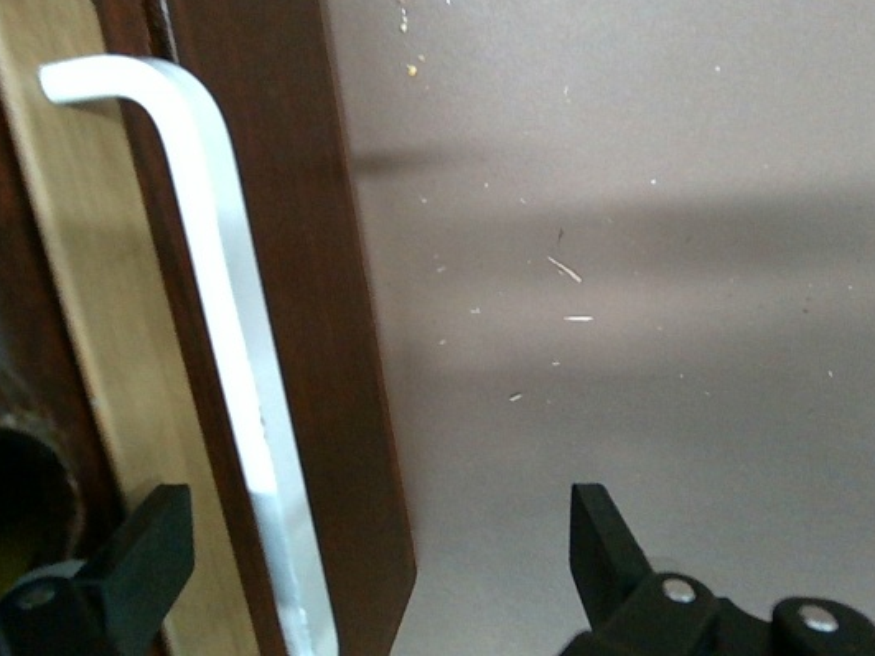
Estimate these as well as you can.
Q1. Looking at the image, does the white handle sit to the right of the end effector?
(a) No
(b) Yes
A1. a

